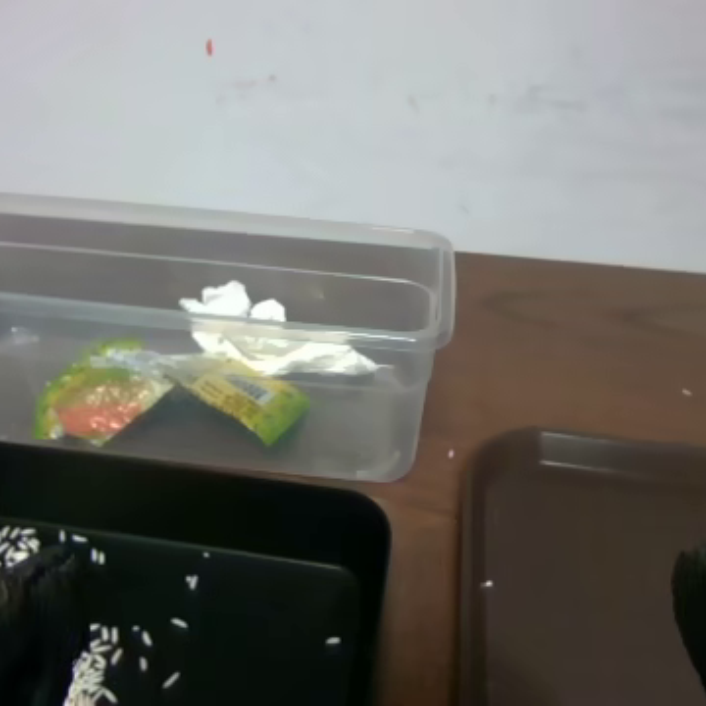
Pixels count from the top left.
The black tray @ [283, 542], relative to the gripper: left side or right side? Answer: Left.
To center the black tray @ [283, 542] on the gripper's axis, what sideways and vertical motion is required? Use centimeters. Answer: Left 4.2 centimeters, then down 13.3 centimeters.
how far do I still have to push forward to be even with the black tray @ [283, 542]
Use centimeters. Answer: Roughly 15.3 centimeters.
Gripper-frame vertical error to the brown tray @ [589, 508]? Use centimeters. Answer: Down 14.8 centimeters.
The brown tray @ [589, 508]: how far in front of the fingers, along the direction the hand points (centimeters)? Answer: Roughly 19.4 centimeters.
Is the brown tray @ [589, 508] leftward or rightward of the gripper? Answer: Right.
